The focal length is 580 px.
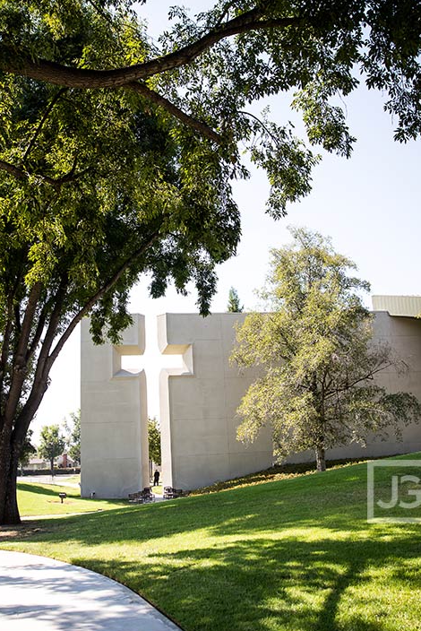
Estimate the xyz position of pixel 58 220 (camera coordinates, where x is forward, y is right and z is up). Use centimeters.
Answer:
(866, -231, 145)

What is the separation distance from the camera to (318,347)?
74.2ft

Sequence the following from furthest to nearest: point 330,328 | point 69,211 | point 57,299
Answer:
point 330,328, point 57,299, point 69,211

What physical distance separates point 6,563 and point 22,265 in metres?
7.55

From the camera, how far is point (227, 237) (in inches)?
349

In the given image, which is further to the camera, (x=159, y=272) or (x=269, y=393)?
(x=269, y=393)

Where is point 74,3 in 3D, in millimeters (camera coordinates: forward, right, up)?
(7727, -1869, 4302)

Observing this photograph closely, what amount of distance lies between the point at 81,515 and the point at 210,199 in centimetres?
1415

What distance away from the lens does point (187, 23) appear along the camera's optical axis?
25.0ft

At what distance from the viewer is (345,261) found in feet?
80.5

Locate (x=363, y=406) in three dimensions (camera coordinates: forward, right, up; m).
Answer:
(22.97, 5.99, -3.55)

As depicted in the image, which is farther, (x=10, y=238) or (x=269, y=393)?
(x=269, y=393)

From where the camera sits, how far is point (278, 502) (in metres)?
13.2

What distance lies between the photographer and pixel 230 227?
8.89m

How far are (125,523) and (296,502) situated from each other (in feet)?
13.4

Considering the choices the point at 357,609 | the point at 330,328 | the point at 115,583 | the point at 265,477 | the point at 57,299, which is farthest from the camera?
the point at 265,477

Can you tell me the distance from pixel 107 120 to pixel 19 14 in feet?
7.27

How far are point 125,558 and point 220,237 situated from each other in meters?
5.02

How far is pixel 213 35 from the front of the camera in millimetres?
5979

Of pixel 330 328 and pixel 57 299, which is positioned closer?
pixel 57 299

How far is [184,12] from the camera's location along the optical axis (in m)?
7.62

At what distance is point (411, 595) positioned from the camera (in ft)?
16.9

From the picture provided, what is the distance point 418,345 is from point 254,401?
11.7m
